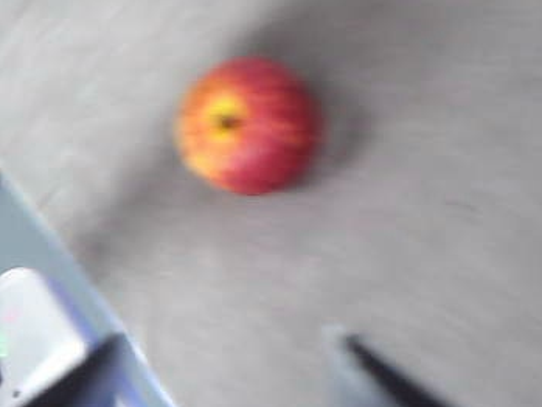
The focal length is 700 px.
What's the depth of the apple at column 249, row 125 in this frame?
355 mm

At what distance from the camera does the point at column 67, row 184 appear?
482 mm

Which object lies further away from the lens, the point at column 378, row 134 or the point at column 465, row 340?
The point at column 378, row 134

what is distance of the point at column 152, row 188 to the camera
446 mm

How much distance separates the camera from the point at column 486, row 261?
336 mm

